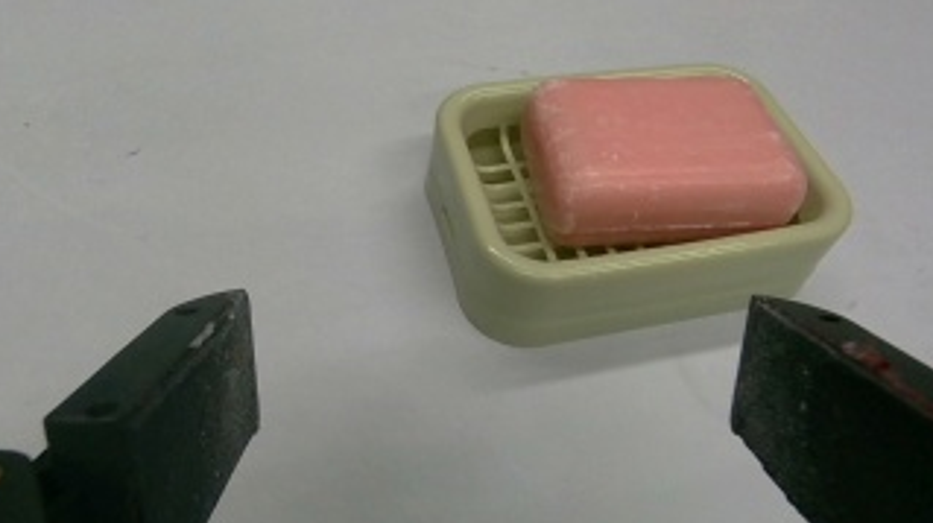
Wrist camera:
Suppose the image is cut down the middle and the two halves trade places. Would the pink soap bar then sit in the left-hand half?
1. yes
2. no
1

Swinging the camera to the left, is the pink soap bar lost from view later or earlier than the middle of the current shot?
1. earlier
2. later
1

